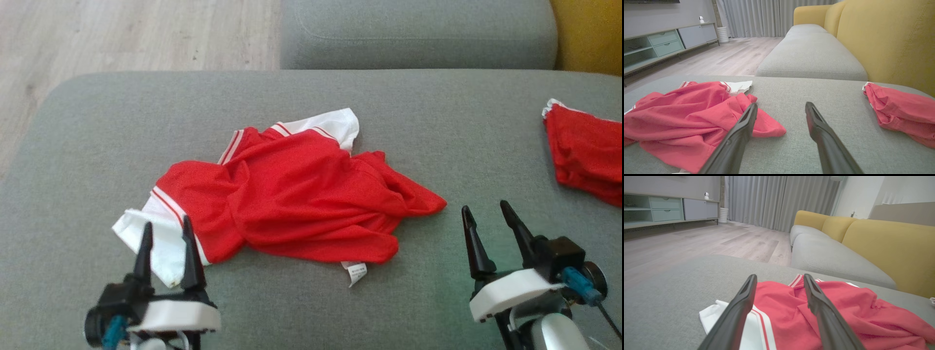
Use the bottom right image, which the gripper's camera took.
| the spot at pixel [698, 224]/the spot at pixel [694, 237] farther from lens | The spot at pixel [698, 224]. |
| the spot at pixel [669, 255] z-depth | 1.06 m. |
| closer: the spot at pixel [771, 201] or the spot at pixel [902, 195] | The spot at pixel [902, 195]. |
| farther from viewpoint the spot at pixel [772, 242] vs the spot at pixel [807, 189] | The spot at pixel [807, 189]. |
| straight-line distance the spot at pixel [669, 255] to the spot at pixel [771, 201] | 2.99 m. |
